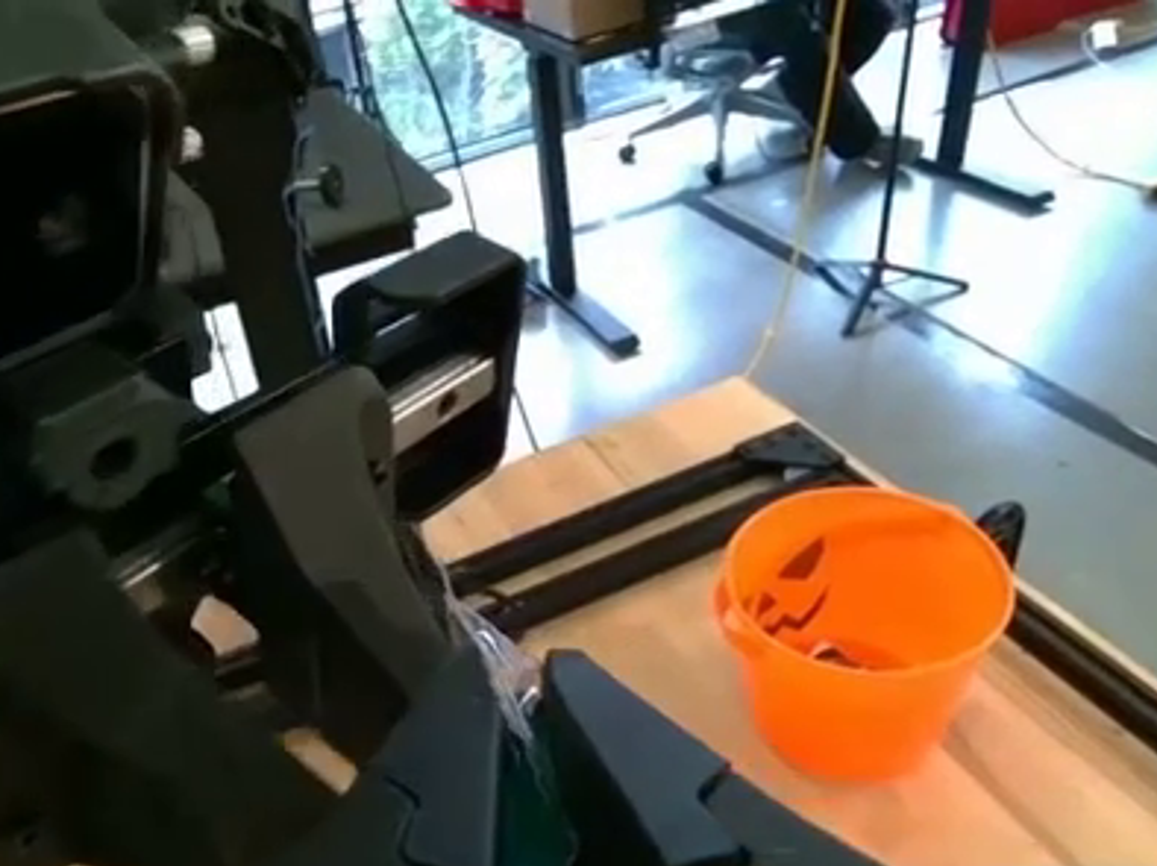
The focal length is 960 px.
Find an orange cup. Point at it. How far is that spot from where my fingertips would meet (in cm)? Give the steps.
Where the fingertips would meet: at (539, 689), depth ≈ 10.9 cm
Orange cup: at (867, 582), depth ≈ 59.0 cm
Forward = object depth − fingertip depth = 59.0 − 10.9 = 48.1 cm
Right of the fingertips ≈ 25.1 cm
Down from the fingertips ≈ 1.6 cm
Straight-line distance = √(forward² + right² + down²) = √(48.1² + 25.1² + 1.6²) = 54.3 cm
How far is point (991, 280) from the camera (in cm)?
257.1
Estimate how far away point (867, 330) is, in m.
2.482
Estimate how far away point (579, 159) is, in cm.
358.8
